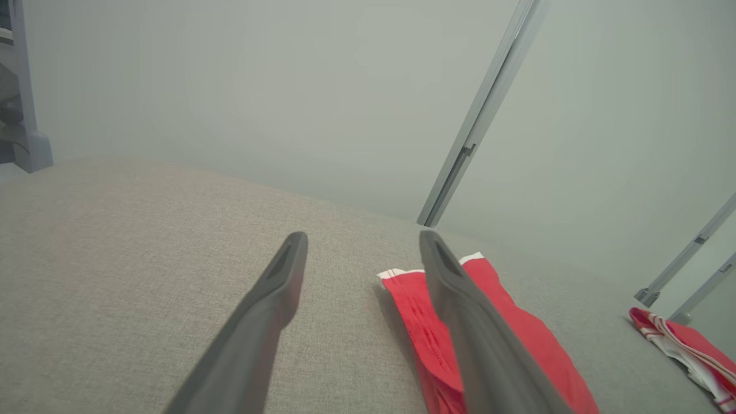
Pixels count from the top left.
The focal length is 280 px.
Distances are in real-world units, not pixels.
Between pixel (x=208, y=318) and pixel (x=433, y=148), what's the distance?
Roughly 0.620 meters.
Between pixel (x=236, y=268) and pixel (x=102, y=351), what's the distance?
Roughly 0.107 meters.
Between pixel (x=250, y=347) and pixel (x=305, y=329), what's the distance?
Roughly 0.177 meters.
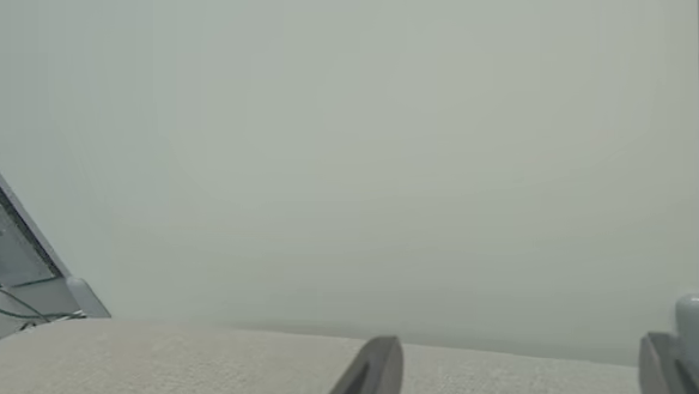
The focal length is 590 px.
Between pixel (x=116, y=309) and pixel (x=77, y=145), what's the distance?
Roughly 0.287 meters.
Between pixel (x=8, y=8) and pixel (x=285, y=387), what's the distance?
Roughly 0.543 meters.
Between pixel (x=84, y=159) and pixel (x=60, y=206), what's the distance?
Roughly 0.118 meters.
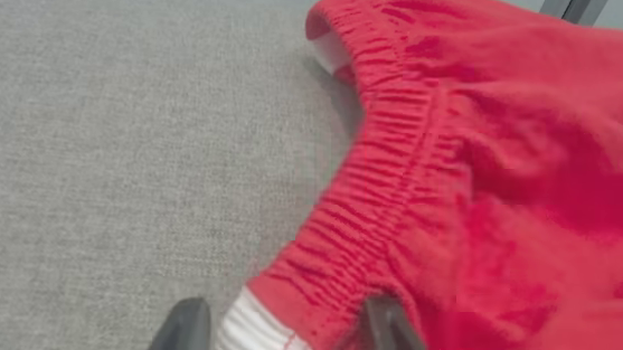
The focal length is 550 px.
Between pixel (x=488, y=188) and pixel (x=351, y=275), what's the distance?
Roughly 0.056 meters.
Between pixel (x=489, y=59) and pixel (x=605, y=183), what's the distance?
Roughly 0.053 meters.
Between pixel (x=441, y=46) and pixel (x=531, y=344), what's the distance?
Roughly 0.105 meters.
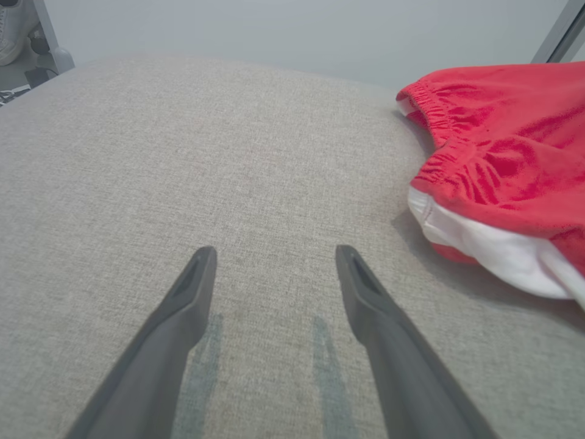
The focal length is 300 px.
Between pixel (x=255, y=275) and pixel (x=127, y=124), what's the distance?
Roughly 0.169 meters.
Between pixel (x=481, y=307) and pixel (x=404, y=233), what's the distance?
Roughly 0.051 meters.
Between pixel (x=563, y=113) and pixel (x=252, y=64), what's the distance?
Roughly 0.302 meters.
